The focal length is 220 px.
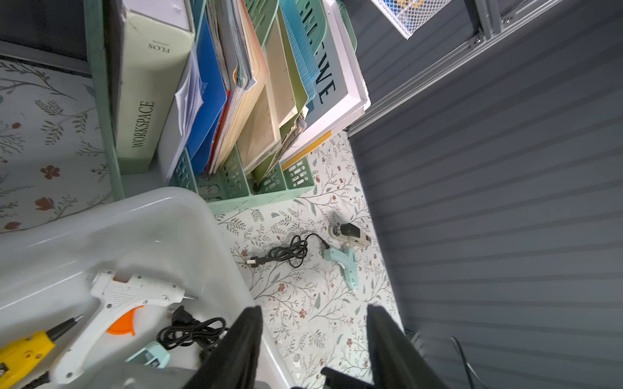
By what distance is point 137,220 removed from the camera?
0.242 metres

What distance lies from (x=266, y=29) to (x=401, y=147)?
59.4cm

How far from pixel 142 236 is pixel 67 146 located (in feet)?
0.503

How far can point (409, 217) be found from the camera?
2.408ft

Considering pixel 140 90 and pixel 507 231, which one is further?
pixel 507 231

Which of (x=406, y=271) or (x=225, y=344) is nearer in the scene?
(x=225, y=344)

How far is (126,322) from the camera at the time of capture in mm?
277

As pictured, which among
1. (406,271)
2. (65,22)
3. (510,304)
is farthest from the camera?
(406,271)

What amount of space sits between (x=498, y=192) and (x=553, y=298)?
0.253 meters

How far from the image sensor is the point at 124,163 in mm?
292

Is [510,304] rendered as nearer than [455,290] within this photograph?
Yes

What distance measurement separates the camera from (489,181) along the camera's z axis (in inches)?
22.74

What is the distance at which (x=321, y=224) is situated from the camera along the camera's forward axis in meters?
0.576

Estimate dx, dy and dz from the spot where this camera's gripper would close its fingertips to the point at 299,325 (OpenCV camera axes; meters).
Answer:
(-0.024, 0.202, 0.355)

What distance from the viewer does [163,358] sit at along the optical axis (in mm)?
278

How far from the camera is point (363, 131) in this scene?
0.839 m

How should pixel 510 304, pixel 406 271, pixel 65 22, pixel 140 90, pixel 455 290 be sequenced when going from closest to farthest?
pixel 140 90 < pixel 65 22 < pixel 510 304 < pixel 455 290 < pixel 406 271

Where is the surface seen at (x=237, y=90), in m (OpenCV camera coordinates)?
(-0.072, -0.094, 0.211)

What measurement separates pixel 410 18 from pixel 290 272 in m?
0.452

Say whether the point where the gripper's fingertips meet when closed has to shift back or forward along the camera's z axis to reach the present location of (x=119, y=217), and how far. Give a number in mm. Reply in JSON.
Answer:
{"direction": "forward", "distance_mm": 125}

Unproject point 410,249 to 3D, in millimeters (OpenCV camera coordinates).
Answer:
(337, 176, 740)

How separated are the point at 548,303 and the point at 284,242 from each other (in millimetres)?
638

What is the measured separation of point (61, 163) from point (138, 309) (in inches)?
8.16

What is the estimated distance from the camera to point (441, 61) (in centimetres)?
61.2

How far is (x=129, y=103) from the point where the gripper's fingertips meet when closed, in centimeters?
23.5

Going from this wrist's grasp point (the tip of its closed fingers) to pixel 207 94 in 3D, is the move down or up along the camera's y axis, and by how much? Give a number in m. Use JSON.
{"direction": "up", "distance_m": 0.149}

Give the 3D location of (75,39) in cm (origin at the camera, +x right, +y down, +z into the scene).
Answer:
(-34.5, -21.3, 31.9)
